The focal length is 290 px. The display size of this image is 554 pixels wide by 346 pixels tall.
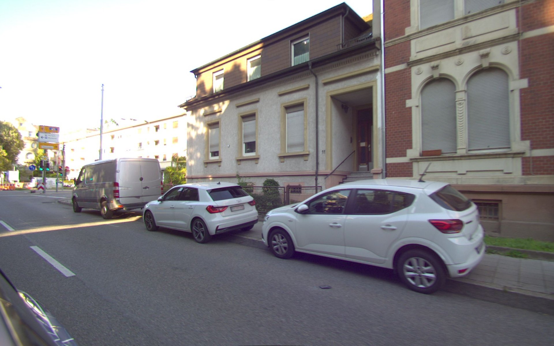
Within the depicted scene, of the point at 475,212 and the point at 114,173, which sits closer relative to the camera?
the point at 475,212

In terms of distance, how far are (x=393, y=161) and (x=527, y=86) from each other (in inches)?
145

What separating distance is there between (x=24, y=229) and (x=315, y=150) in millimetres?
9642

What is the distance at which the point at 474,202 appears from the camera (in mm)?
4195

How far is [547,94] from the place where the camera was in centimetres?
691

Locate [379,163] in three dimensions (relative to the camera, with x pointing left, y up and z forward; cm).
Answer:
(-433, 34, 1166)

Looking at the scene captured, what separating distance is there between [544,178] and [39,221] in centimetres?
1512

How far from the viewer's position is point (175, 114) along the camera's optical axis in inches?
1921

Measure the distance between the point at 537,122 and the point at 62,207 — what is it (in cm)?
2118

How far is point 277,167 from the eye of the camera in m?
12.6

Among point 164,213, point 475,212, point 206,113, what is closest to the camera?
point 475,212

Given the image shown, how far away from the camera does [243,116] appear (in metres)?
14.3

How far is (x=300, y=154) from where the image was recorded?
11.7 m

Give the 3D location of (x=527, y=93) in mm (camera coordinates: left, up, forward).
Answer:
(-6350, 1896, 7175)

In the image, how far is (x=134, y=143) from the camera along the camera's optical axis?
2291 inches

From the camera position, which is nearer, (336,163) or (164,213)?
(164,213)

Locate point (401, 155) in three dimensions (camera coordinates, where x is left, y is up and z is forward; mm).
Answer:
(-4080, 509, 9136)

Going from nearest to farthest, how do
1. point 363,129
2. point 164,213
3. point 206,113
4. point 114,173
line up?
1. point 164,213
2. point 114,173
3. point 363,129
4. point 206,113

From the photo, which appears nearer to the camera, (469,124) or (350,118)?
(469,124)

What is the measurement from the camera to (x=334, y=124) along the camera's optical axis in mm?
11166

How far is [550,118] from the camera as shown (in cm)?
686

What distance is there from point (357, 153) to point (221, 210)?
7292mm

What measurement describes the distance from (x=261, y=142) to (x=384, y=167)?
577cm
